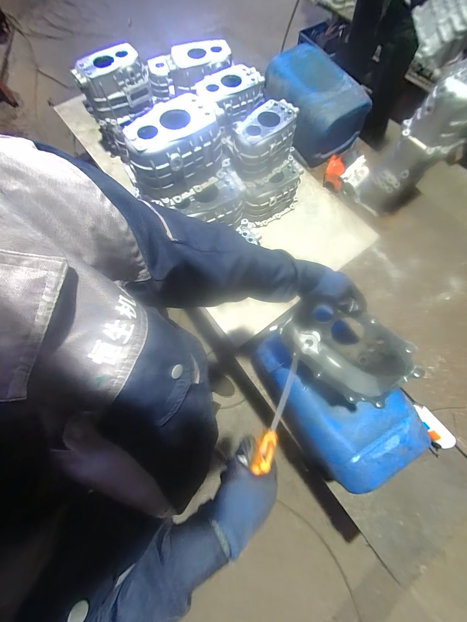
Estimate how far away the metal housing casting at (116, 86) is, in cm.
98.1
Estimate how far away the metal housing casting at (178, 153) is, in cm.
67.6
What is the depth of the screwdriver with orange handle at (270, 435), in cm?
39.2
